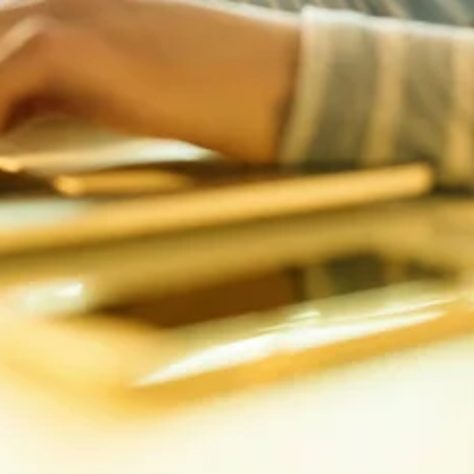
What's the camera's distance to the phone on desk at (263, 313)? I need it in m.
0.45 meters
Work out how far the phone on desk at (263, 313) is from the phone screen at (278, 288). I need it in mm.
15 millimeters
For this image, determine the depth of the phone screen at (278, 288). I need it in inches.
18 inches
